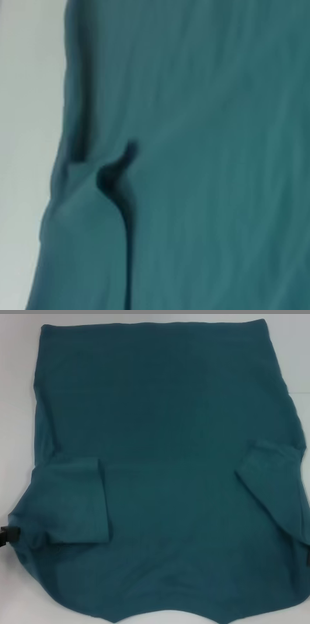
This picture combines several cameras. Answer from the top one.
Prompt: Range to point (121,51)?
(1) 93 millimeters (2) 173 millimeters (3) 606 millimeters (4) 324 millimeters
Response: (3)

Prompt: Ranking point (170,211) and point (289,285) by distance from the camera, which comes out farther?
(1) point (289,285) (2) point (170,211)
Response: (2)

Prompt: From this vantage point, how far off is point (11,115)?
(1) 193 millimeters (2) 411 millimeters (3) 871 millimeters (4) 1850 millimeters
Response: (3)

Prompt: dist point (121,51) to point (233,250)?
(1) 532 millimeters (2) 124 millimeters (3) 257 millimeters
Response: (3)

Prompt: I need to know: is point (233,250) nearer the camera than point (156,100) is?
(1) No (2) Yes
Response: (2)

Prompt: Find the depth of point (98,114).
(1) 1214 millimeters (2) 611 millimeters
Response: (2)

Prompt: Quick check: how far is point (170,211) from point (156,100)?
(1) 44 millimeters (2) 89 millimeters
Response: (2)

